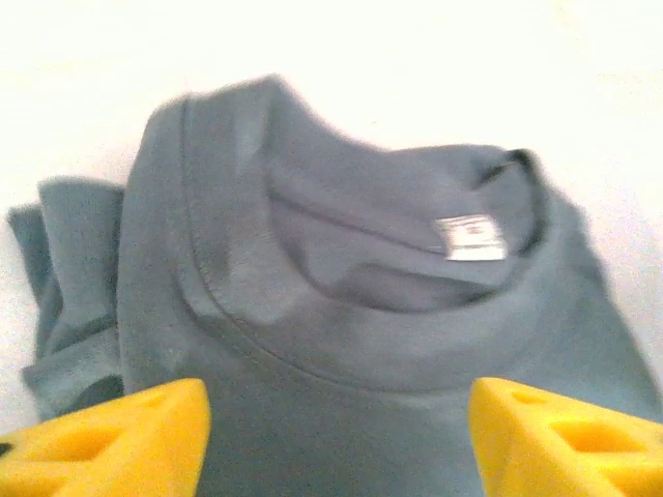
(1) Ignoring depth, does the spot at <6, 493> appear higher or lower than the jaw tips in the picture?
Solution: In the picture, the spot at <6, 493> appears lower than the jaw tips.
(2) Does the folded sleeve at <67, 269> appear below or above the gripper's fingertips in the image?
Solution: In the image, the folded sleeve at <67, 269> is above the gripper's fingertips.
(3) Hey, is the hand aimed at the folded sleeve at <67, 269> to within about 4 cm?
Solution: No.
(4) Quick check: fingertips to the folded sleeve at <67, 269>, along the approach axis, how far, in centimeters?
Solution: 4.1 cm from the fingertips.
